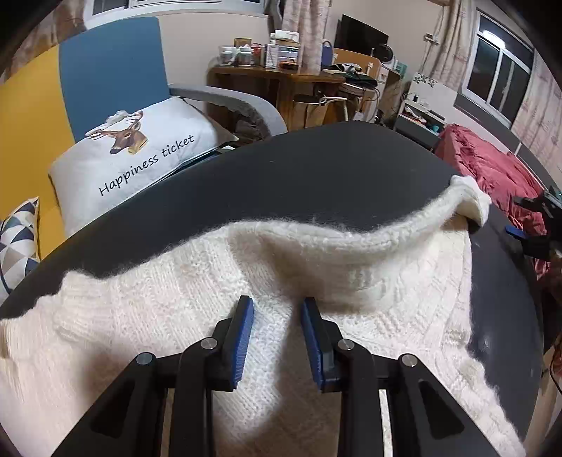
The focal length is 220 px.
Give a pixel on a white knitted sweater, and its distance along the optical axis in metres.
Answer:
[197,281], 0.120 metres

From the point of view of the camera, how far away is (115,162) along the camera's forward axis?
38.1 cm

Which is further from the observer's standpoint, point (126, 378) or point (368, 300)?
point (368, 300)

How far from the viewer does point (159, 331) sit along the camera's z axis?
3.98 inches

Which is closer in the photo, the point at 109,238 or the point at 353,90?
the point at 109,238

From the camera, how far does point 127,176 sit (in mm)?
404

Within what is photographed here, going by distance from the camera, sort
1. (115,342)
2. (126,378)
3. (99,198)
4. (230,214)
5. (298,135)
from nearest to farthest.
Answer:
1. (126,378)
2. (115,342)
3. (230,214)
4. (298,135)
5. (99,198)

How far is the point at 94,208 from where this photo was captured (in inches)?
14.14

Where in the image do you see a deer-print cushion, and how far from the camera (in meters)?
(141,151), 0.417 meters

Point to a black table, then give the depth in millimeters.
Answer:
[316,176], 219 millimeters

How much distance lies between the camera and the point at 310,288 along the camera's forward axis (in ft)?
0.397

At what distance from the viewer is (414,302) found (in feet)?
0.397

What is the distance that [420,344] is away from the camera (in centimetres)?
10.3

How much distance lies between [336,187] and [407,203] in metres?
0.086

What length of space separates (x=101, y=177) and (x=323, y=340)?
549mm

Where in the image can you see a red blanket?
[492, 169]

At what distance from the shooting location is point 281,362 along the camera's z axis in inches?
3.88

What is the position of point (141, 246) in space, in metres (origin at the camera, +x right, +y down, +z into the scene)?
(-0.103, 0.001, 0.141)

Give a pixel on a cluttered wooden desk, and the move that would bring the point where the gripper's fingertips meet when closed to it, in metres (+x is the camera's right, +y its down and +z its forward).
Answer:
[274, 74], offset (-0.008, -0.732, 0.549)

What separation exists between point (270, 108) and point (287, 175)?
13.48 inches

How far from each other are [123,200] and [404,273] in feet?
1.793

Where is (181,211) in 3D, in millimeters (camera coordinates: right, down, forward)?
(-81, -29, 170)
